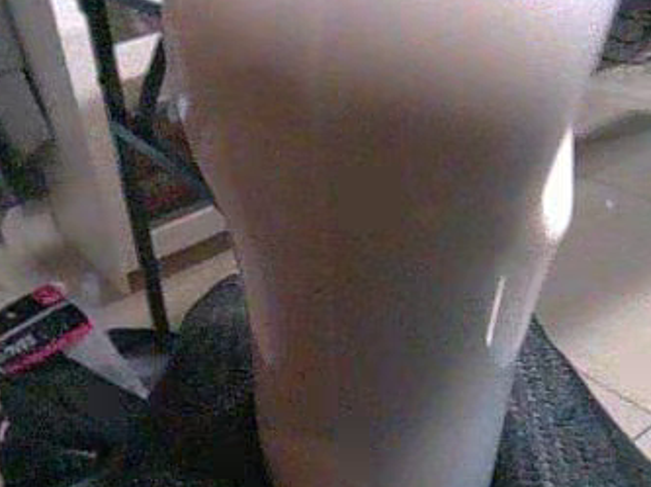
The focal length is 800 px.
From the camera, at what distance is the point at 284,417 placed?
2.32 inches

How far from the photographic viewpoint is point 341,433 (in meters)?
0.056

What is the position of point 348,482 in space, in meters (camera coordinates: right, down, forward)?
(0.002, 0.017, 0.058)

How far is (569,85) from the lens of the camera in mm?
62

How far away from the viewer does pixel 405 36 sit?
5.7 cm

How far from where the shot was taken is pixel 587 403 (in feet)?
0.236

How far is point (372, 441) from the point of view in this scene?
5.6 centimetres

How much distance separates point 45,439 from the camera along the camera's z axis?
81.9 centimetres

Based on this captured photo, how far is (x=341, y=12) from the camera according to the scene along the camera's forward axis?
57mm

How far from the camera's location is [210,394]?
6.7 cm
